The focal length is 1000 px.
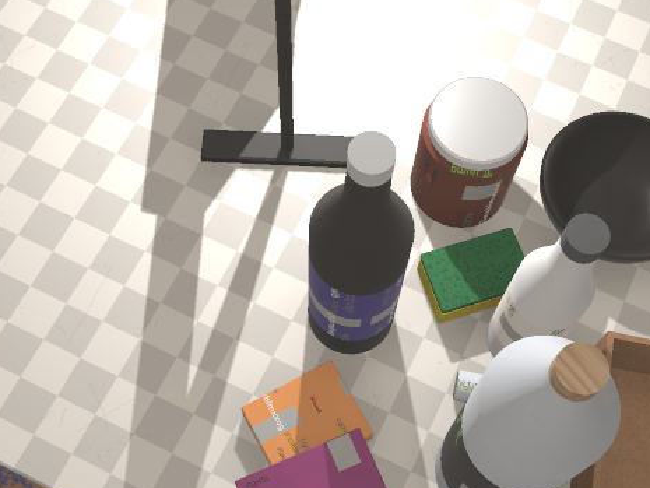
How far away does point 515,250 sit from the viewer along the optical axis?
0.878 m

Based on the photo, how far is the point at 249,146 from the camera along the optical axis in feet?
3.079

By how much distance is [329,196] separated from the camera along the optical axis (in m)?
0.701

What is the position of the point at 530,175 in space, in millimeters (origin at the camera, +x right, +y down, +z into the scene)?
(194, -65, 946)

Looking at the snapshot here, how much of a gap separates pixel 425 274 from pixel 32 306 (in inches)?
13.64

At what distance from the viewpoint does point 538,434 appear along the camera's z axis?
1.930 ft

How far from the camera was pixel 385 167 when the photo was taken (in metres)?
0.608

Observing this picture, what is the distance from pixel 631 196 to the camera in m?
0.935

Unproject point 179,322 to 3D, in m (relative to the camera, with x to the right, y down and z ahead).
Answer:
(-0.128, 0.069, 0.883)

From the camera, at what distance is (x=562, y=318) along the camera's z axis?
0.742 meters

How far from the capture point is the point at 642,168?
937mm

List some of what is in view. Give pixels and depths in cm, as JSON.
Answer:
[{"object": "box", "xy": [304, 414], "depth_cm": 82.8}, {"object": "bowl", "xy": [625, 183], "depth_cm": 94.0}, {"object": "bottle", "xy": [358, 250], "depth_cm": 68.5}]
